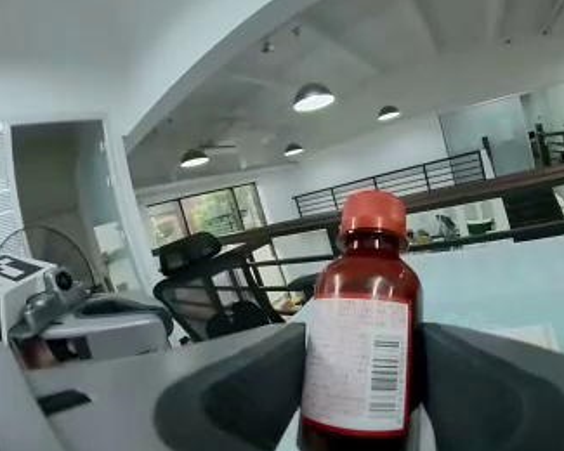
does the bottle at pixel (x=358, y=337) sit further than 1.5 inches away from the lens yes
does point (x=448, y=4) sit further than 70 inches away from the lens yes
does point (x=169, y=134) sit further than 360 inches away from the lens no
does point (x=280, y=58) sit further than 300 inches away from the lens no
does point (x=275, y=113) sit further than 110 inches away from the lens yes
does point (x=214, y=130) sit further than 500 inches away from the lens no
